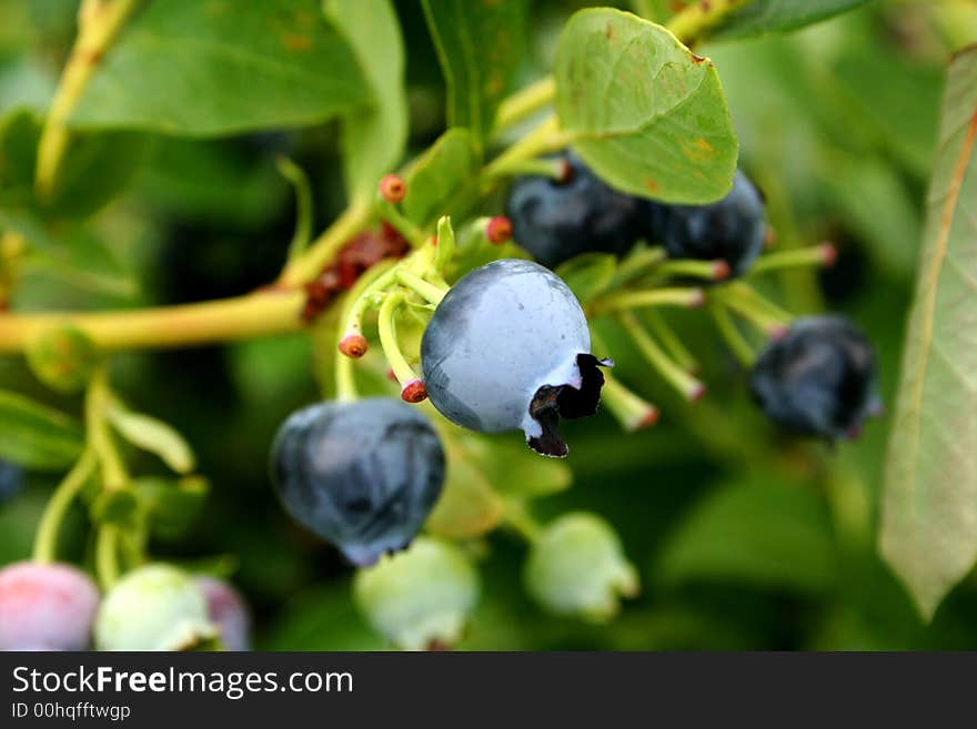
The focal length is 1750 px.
The blueberry at pixel x=512, y=354 measures 0.5 inches across.
From the image, the width of the green leaf at pixel x=644, y=108 is estimated at 0.5 inches.
The distance from the camera to the blueberry cluster at pixel x=631, y=220 comes out to 5.8 inches.
In camera coordinates, the blueberry at pixel x=512, y=354 has a depth of 4.6 inches.
The longest visible dimension of the blueberry cluster at pixel x=631, y=220 is 0.9 inches.
